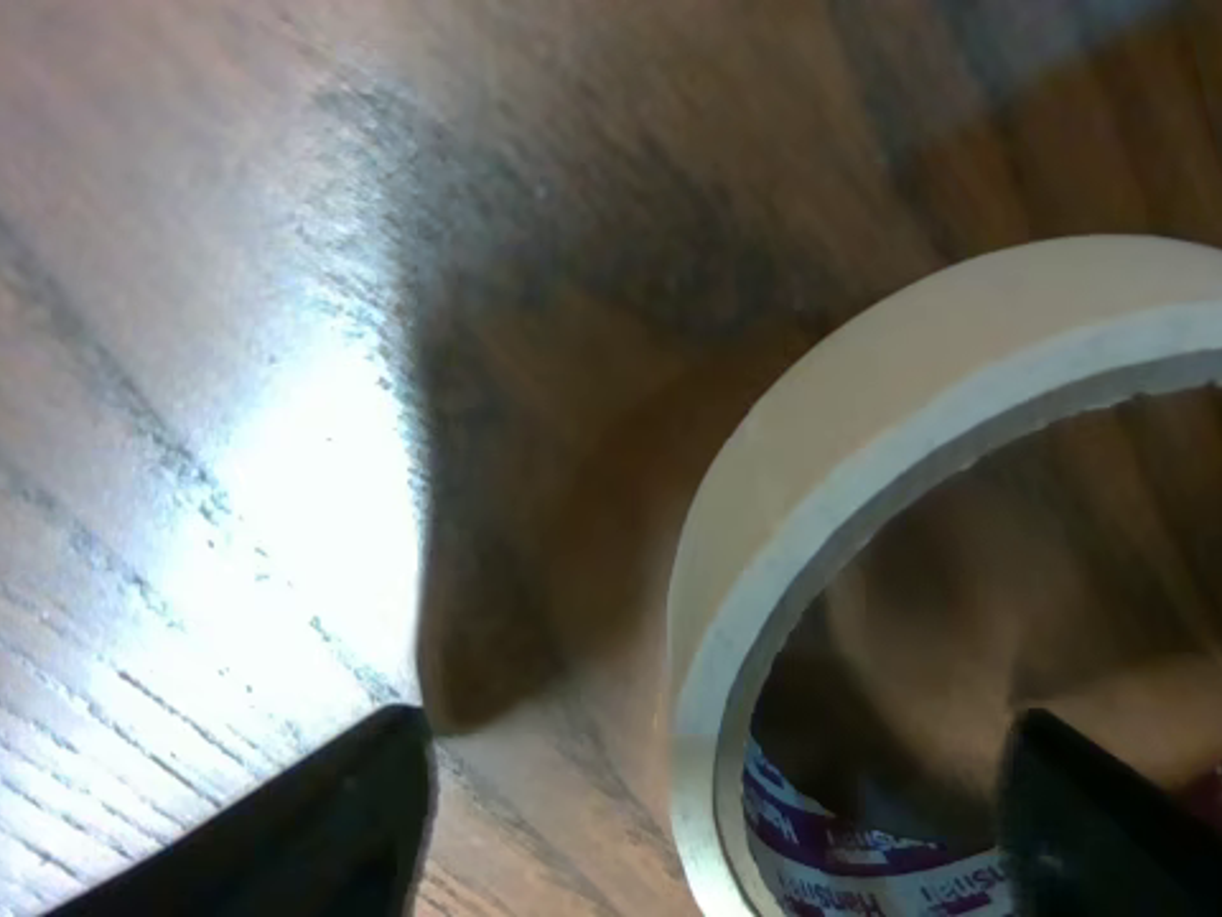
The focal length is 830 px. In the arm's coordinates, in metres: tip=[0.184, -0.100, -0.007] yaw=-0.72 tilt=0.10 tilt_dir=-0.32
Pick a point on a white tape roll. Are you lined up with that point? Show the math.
White tape roll: pixel (1062, 327)
Where the gripper would land: (702, 752)
Offset right in the picture ≈ 0.024 m
Offset up in the picture ≈ 0.054 m
Picture right, in the arm's axes = (cos(yaw), sin(yaw)) = (cos(-0.72), sin(-0.72)) = (0.752, -0.659)
Picture up, in the arm's axes = (-sin(yaw), cos(yaw)) = (0.659, 0.752)
Move = offset right × picture right + offset up × picture up = 0.024 × (0.752, -0.659) + 0.054 × (0.659, 0.752) = (0.054, 0.025) m
Goal = tip + move = (0.184, -0.100) + (0.054, 0.025) = (0.238, -0.075) m
Length of the move = √(0.054² + 0.025²) = 0.060 m
Lined up (within 0.02 m)? 0.060 ≥ 0.02, so no
